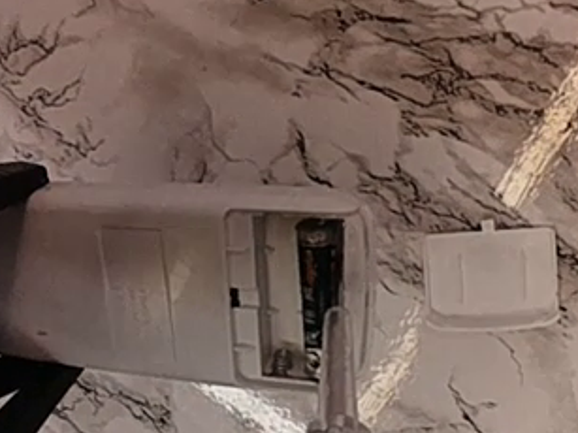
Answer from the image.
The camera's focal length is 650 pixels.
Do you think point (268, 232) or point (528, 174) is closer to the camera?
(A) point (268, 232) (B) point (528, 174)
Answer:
(A)
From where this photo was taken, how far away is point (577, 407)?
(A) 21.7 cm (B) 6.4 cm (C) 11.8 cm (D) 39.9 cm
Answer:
(A)
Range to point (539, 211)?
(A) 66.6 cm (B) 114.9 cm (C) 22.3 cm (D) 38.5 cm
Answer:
(C)
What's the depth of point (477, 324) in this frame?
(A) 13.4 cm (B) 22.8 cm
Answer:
(B)
